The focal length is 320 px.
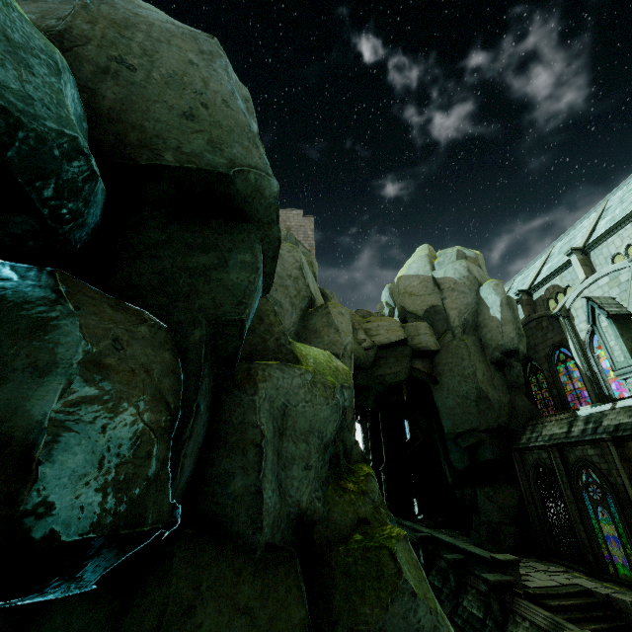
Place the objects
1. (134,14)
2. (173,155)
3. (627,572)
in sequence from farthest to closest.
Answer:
(627,572), (134,14), (173,155)

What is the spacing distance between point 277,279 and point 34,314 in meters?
8.98

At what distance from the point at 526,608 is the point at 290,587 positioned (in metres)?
15.0

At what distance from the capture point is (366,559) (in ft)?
16.6

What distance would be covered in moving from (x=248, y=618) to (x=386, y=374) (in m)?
19.8

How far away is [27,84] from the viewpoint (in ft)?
9.70

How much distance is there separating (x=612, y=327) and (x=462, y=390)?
9623mm

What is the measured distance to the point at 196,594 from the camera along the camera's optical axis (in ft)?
12.5

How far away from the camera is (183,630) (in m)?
3.54

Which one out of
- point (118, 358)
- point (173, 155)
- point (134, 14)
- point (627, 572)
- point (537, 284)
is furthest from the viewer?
point (537, 284)

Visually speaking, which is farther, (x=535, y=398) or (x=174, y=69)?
(x=535, y=398)

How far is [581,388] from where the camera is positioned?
3731 cm

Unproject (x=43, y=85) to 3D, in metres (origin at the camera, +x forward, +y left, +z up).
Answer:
(3.12, 2.68, 2.27)

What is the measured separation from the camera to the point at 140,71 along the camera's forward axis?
4598mm

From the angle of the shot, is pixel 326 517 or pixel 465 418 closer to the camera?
pixel 326 517

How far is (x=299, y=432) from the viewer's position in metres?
5.90

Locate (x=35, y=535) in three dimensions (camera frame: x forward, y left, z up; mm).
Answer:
(2512, 2233, -1746)

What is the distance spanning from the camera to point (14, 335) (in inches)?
120

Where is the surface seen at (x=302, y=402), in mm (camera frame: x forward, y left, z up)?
(6090, 257, -1665)

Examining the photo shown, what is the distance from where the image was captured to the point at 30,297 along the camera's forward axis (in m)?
3.34

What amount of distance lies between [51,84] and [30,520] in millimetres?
4062

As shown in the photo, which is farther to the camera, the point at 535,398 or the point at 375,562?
the point at 535,398

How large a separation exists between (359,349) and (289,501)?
16674 mm
